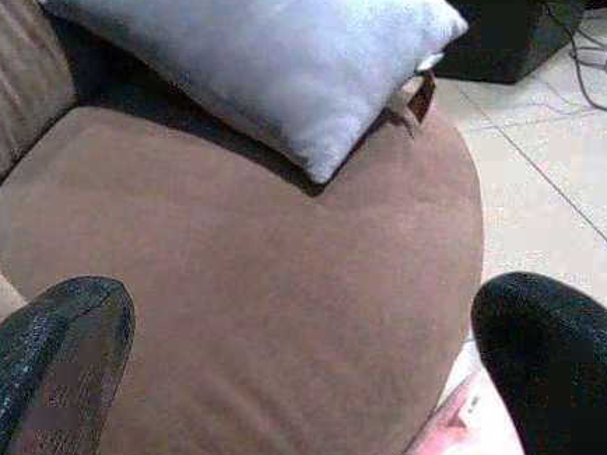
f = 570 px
Relative to the camera, the spot at (224,248) sits at a depth of 503 mm.
From the lens, the spot at (112,296) is about 92 mm away.
Relative to the spot at (213,294), the spot at (119,24) is further back by 139 mm.
From the camera's viewpoint, the closer of the spot at (327,319) and the spot at (395,196) is the spot at (327,319).
As far as I can tell, the spot at (270,244) is 504 mm from the camera.
The direct distance between the spot at (270,244) and the spot at (112,296) works out to 412 mm.
